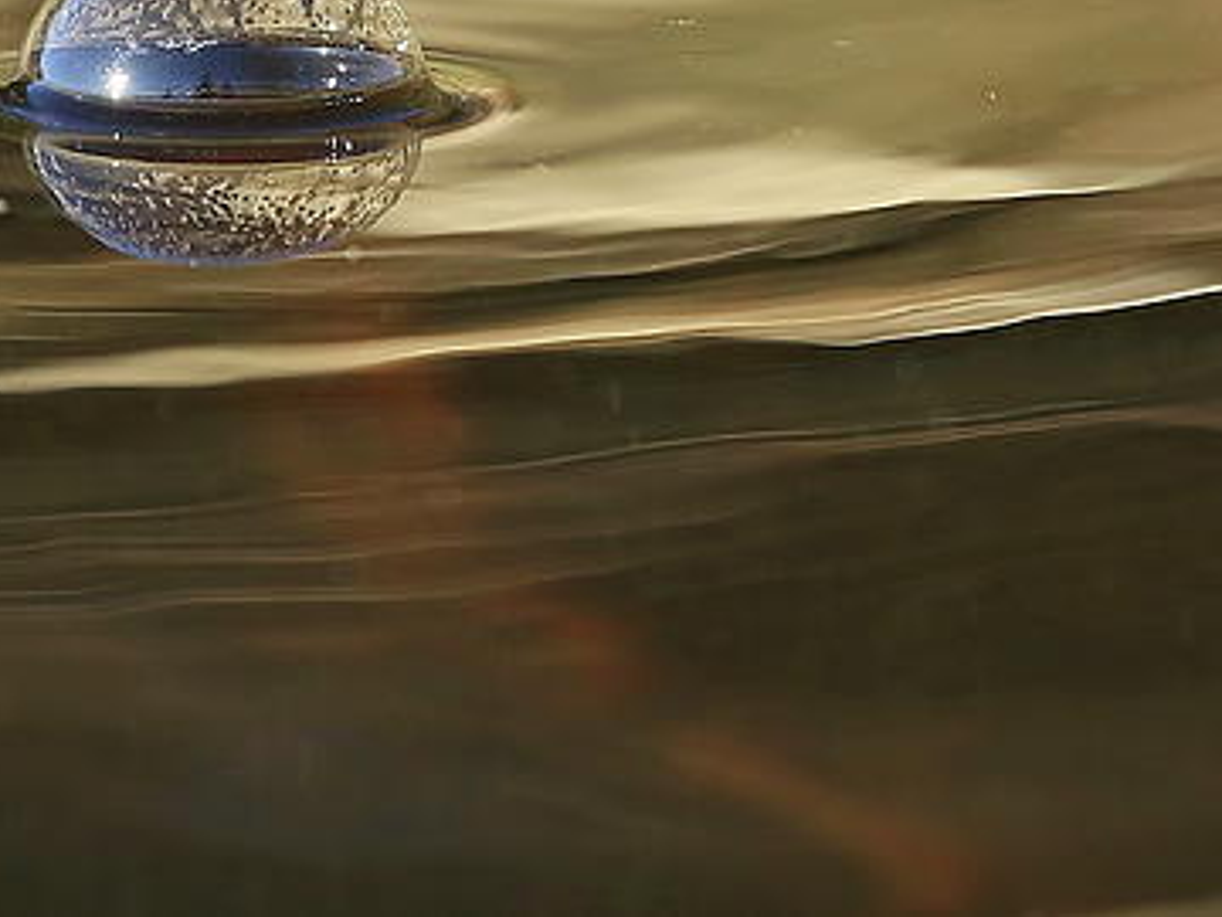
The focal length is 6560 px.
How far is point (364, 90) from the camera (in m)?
0.209
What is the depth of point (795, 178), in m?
0.203
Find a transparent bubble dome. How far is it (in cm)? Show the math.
Pixel: (218, 25)
Opposite edges: (32, 25), (409, 22)
Size in pixels = √((409 - 32)² + (25 - 22)²) = 377 px
Real size ≈ 1.2 cm
Depth = focal length · real size / size in pixels = 6560 · 1.2 / 377 = 20.9 cm
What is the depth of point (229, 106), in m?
0.208
